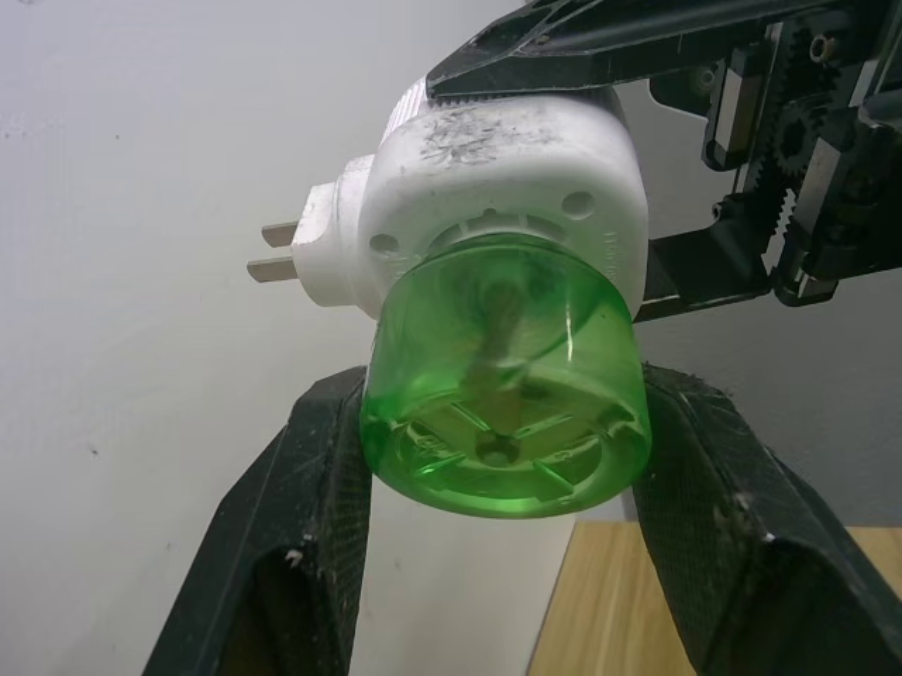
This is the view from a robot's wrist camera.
(1) How wide is the green translucent liquid bottle, so I know how far to open the claw (mm)? Format: JSON
Solution: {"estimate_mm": 38}
(2) Give me the range from the camera to the green translucent liquid bottle. (in mm) Format: JSON
Solution: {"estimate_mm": 73}
